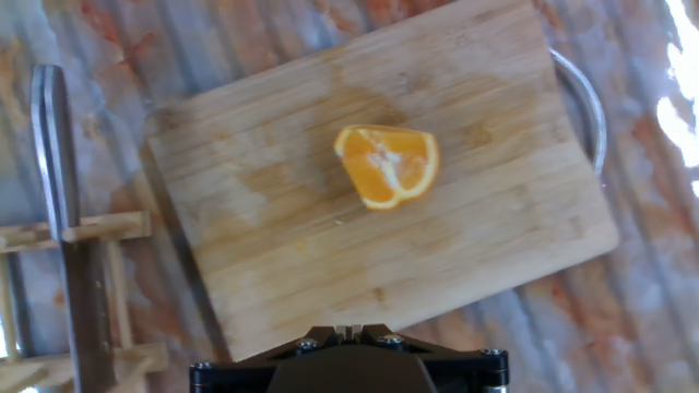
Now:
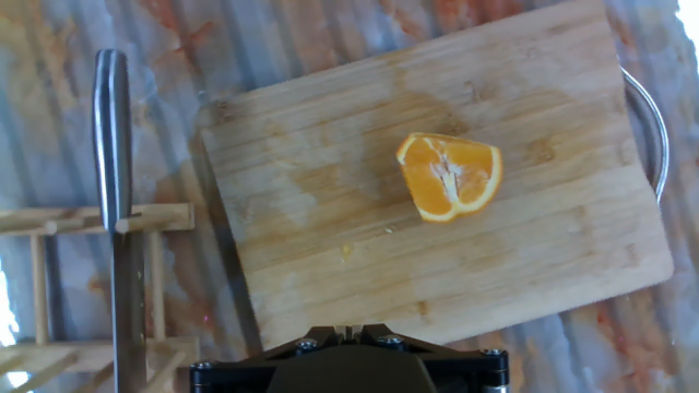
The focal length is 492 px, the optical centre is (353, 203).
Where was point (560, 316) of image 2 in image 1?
[515, 291]
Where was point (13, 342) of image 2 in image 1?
out of view
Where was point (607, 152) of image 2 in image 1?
[543, 130]
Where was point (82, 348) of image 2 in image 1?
[52, 362]
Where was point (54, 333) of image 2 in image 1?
[24, 349]
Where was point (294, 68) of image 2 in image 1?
[235, 71]
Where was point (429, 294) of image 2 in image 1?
[384, 280]
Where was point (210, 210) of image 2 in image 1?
[165, 216]
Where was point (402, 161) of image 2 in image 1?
[340, 153]
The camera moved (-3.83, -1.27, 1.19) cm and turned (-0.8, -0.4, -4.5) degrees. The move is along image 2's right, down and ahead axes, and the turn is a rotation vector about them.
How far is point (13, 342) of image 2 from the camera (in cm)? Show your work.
In image 1: out of view, so can't triangulate
Depth by eye: about 40.8 cm
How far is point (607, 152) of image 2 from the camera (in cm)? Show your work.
In image 1: (543, 130)
Lens distortion: small
With the camera's turn undone = (543, 130) rotated by (0.8, 0.4, 4.5) degrees = (553, 138)
Parallax in x = 553 - 607 = -54 px
Pixels from centre = 553 - 353 = 200 px
Depth = (focal length * move right - pixels from centre * move ahead) / parallax = (492 * (-3.83) - 200 * 1.19) / (-54) = (-1884.36 - 238) / (-54) = -2122.36 / (-54) = 39.3 cm
